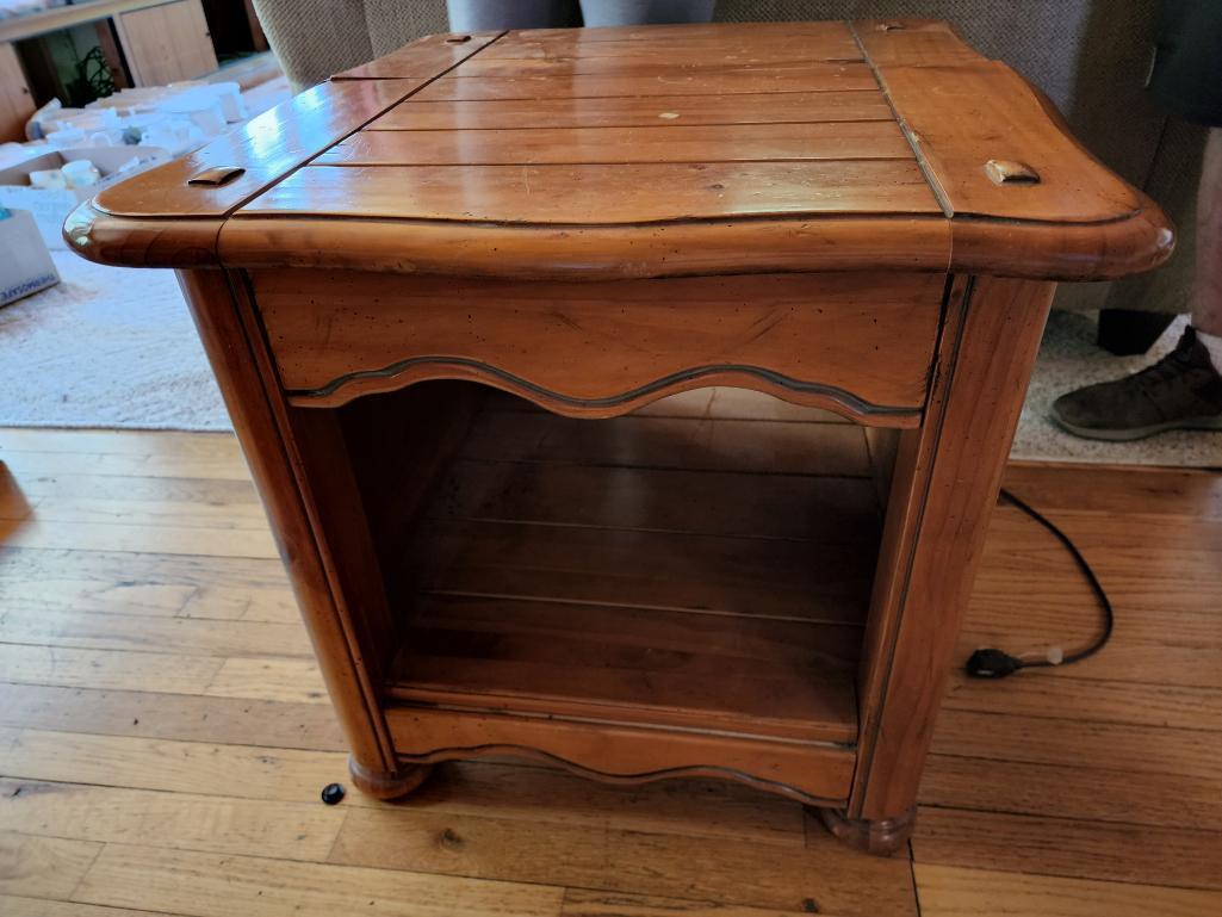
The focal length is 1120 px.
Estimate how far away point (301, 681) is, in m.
1.047
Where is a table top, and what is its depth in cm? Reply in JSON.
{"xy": [646, 165], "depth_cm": 68.5}
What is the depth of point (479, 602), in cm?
93.2
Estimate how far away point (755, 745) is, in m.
0.818
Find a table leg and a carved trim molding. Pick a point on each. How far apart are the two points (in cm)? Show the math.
Table leg: at (936, 541), depth: about 70.1 cm
Carved trim molding: at (602, 404), depth: about 67.5 cm
Gap across the image: about 22.6 cm
Depth gap = 70.1 - 67.5 = 2.6 cm
Distance = sqrt(gap across the image^2 + depth gap^2) = sqrt(22.6^2 + 2.6^2) = 22.7 cm
